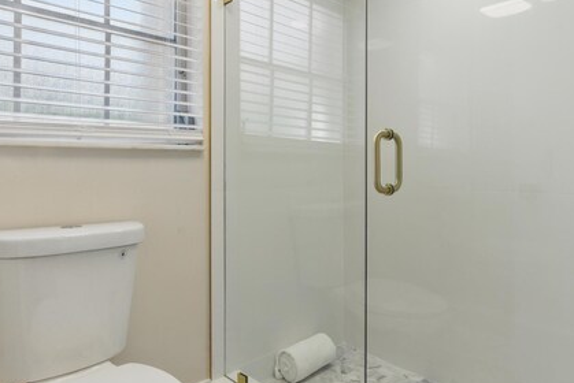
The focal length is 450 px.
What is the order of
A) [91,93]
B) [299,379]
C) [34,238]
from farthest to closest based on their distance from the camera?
[299,379] > [91,93] > [34,238]

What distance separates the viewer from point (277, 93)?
181 centimetres

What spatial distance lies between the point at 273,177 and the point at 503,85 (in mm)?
938

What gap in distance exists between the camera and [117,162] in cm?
156

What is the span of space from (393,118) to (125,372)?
4.11ft

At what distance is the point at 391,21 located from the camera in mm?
1759

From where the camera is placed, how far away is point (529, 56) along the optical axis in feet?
4.95

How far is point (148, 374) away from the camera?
3.99ft

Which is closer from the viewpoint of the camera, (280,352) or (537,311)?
(537,311)

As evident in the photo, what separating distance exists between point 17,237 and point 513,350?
163 cm

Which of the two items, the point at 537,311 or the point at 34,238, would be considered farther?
the point at 537,311

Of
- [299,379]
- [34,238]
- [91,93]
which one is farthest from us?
[299,379]

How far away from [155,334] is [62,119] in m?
0.83

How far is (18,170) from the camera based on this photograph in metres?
1.37

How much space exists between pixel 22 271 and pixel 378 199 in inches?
48.6

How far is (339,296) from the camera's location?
190cm

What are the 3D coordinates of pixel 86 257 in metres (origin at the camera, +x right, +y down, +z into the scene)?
(-0.57, 0.19, 1.31)

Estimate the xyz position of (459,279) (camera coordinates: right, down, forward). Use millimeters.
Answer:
(667, 338, 1718)

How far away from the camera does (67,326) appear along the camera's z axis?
1285mm

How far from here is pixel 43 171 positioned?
141 centimetres

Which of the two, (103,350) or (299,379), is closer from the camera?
(103,350)

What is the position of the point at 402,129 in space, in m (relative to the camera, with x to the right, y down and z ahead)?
(0.45, -0.25, 1.73)

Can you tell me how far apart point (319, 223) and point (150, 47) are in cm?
96
